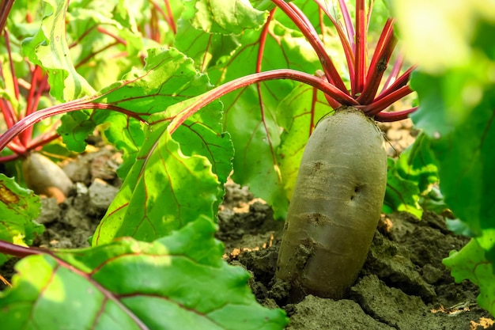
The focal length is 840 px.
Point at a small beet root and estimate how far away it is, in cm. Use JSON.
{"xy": [46, 176], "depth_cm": 88.6}
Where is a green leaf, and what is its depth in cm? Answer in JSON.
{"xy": [262, 108], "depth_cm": 76.5}
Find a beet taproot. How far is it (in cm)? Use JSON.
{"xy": [334, 206], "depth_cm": 60.8}
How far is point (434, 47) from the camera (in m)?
0.41
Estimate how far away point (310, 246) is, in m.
0.61
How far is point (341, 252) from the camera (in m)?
0.61
